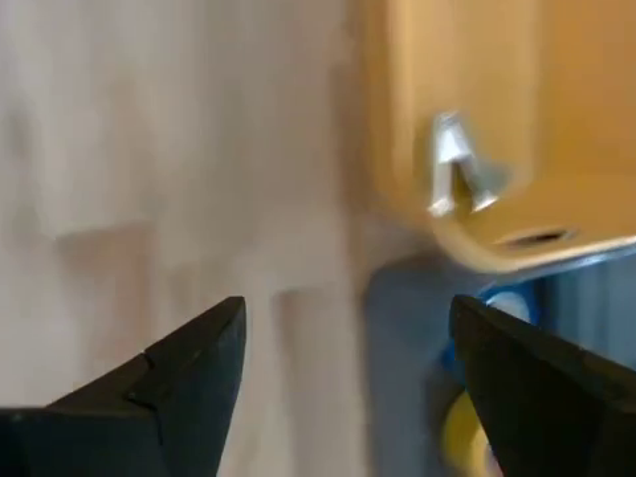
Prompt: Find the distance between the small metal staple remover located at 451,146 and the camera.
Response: 230mm

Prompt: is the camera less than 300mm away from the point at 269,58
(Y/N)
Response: Y

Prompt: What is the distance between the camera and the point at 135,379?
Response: 64mm

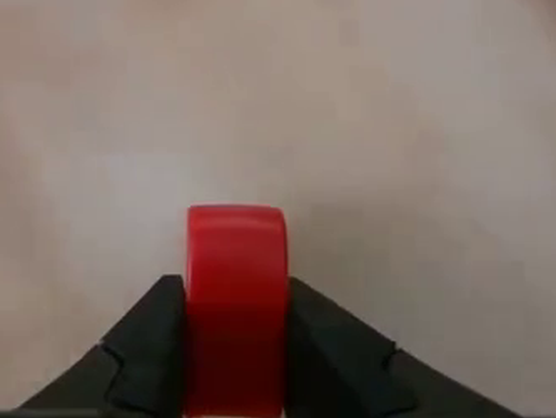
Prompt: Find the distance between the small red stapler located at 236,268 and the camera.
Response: 86mm

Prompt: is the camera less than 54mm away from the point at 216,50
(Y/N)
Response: N

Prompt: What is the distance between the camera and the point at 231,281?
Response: 86mm

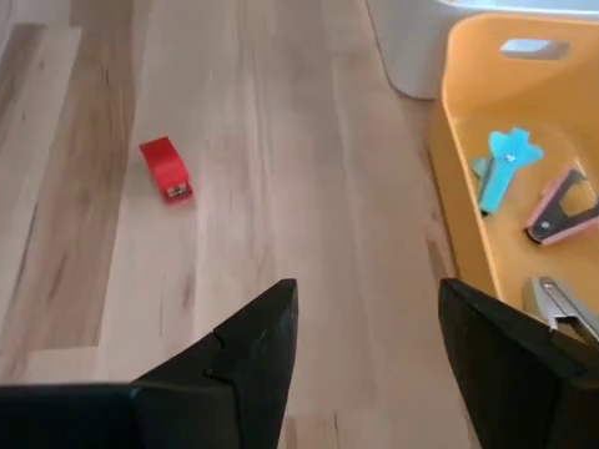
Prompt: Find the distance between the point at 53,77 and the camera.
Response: 280mm

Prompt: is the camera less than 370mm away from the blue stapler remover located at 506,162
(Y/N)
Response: Y

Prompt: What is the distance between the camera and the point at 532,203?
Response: 253mm

